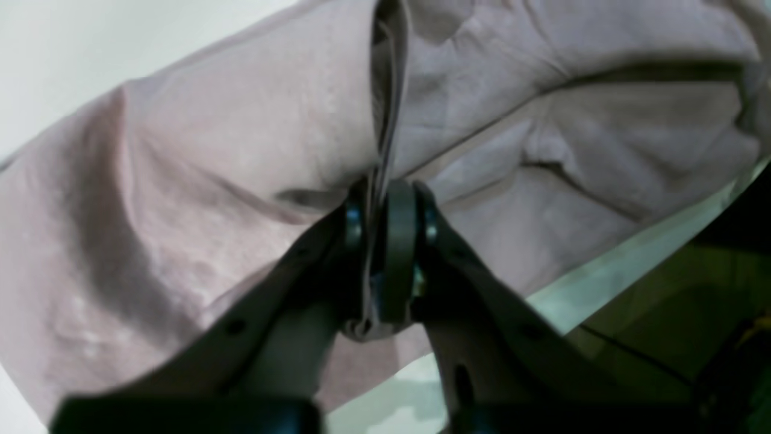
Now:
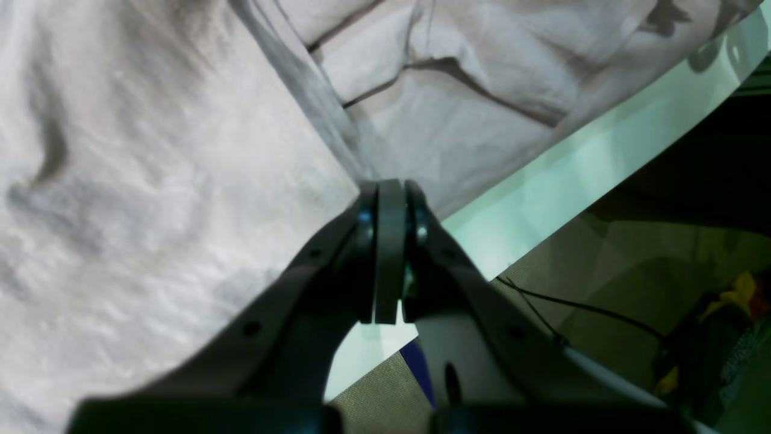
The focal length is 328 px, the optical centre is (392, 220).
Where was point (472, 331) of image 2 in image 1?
on the gripper
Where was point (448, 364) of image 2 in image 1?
on the gripper
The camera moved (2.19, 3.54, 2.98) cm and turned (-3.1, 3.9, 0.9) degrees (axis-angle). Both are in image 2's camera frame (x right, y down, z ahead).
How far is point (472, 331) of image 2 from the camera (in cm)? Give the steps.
Same point in image 1: it moves with the camera, so can't triangulate
Depth ≈ 6.5 cm
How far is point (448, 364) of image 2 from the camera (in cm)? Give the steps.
Same point in image 1: it moves with the camera, so can't triangulate
Depth ≈ 7.9 cm
